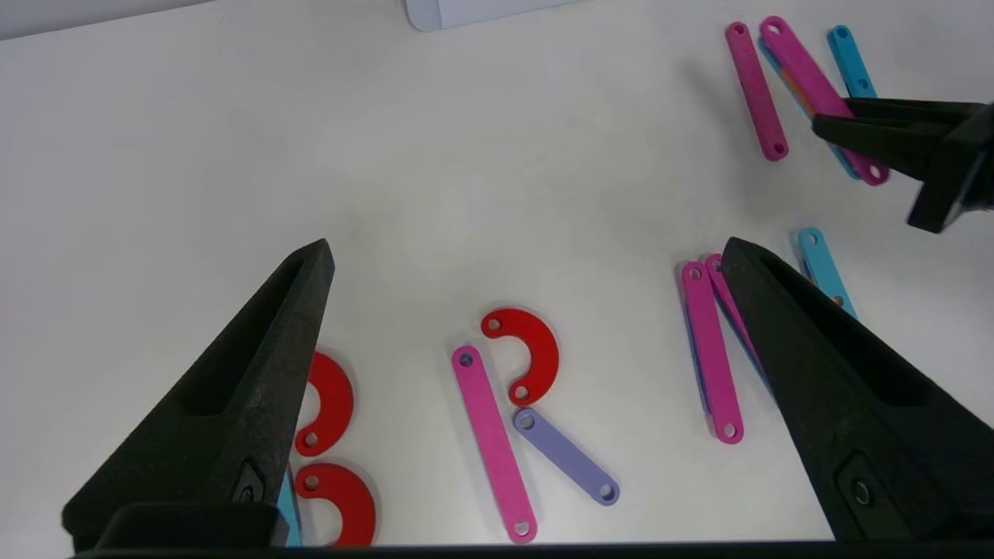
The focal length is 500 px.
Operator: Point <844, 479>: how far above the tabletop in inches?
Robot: 10.7
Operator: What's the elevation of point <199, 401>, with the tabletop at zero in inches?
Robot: 10.6
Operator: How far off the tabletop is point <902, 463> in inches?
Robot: 11.2
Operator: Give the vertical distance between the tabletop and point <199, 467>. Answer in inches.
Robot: 11.0
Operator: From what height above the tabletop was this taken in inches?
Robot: 13.9
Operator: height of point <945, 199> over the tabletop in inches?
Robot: 5.0
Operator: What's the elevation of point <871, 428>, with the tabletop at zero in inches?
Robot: 11.0
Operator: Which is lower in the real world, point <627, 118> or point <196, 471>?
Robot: point <627, 118>
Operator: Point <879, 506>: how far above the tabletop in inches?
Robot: 11.0
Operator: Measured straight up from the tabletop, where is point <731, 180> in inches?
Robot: 0.0
